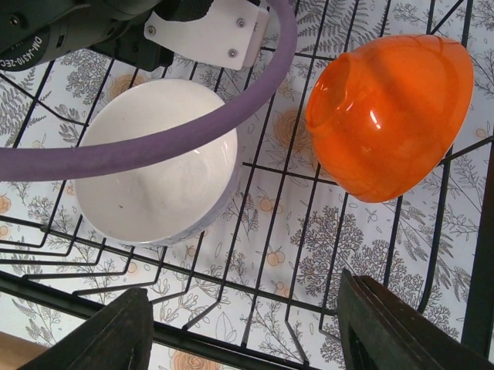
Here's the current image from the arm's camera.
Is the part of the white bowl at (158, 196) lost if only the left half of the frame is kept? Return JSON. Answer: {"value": "no"}
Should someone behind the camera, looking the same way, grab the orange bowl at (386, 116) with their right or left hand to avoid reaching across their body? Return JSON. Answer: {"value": "right"}
